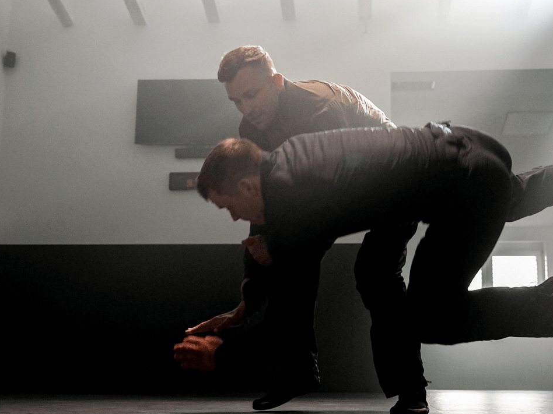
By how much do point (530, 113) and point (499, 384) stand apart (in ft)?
9.64

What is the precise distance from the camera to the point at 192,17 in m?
5.20

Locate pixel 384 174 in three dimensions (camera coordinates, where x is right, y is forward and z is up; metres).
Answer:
(0.23, 1.62, 0.07)

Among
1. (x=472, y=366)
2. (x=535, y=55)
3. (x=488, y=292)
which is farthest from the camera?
(x=472, y=366)

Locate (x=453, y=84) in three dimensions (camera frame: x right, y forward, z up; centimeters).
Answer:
(124, 535, 86)

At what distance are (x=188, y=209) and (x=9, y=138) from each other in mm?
1339

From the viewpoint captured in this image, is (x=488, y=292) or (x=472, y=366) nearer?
(x=488, y=292)

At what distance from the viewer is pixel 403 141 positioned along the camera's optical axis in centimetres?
166

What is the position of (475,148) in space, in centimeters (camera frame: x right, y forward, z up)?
(45, 171, 13)

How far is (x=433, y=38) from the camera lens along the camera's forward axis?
5.09 meters

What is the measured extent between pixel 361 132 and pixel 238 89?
0.54 m

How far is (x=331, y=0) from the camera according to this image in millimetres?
5139

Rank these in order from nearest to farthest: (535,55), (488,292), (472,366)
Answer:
(488,292) → (535,55) → (472,366)

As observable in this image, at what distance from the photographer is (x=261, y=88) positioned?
2093 millimetres

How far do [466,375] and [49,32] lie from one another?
5094mm

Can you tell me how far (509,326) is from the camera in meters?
1.78

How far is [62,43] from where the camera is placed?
522 centimetres

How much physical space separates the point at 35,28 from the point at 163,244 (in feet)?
5.84

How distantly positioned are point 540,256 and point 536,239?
0.81 ft

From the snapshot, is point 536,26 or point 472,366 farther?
point 472,366

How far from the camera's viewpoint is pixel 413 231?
2227 millimetres

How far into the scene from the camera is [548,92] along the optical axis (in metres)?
5.66

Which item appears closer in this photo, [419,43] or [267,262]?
[267,262]
